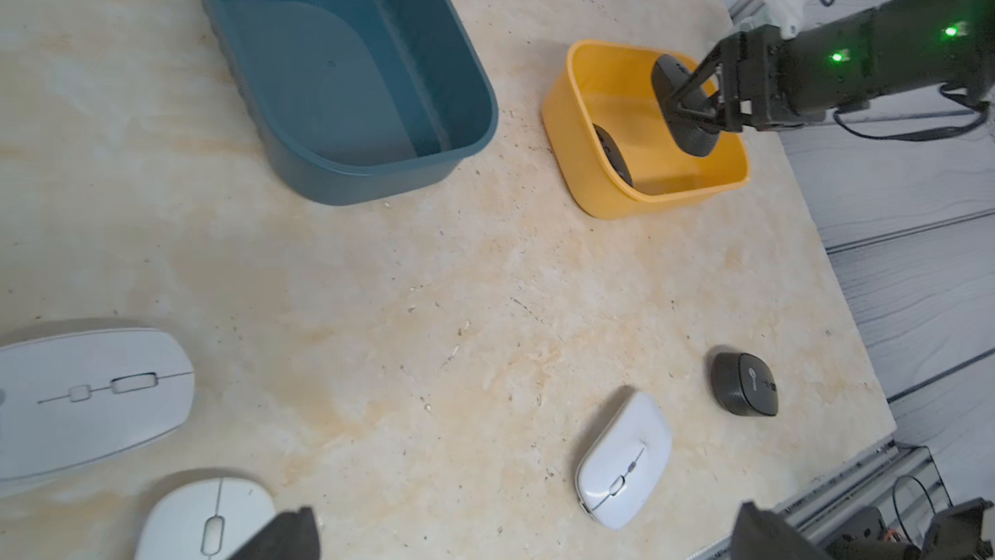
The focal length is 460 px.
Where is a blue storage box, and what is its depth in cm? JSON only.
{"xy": [344, 41], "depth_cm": 36.1}
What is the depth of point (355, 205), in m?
0.322
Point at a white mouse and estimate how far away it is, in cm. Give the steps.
Position in the image: (626, 460)
Opposite edges: (590, 514), (660, 412)
Size in pixels = sqrt((660 - 590)^2 + (514 - 412)^2) = 124 px
True size ≈ 9.7 cm
Distance from the camera = focal length * true size / size in pixels = 460 * 9.7 / 124 = 36.0 cm
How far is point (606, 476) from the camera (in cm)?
33.4
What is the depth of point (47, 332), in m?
0.219
